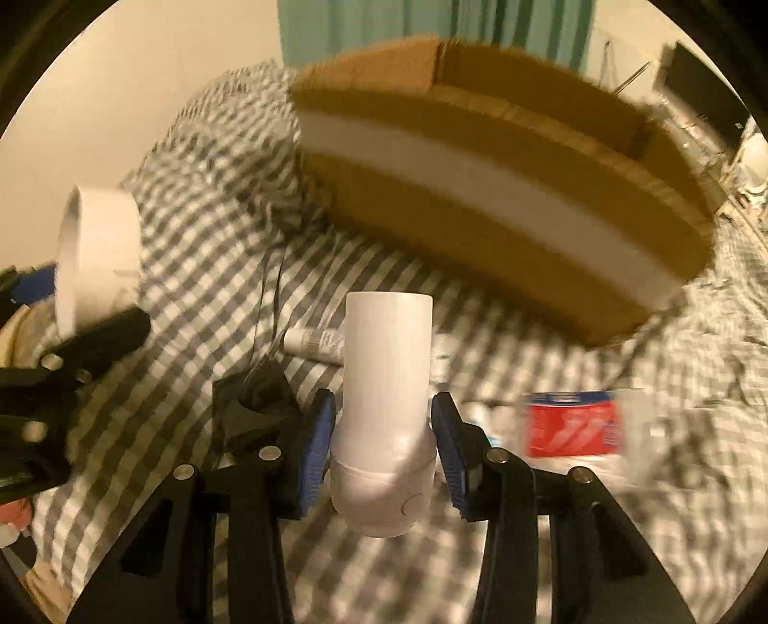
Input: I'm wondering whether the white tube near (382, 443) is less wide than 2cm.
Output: Nope.
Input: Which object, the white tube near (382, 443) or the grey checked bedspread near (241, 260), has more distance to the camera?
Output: The grey checked bedspread.
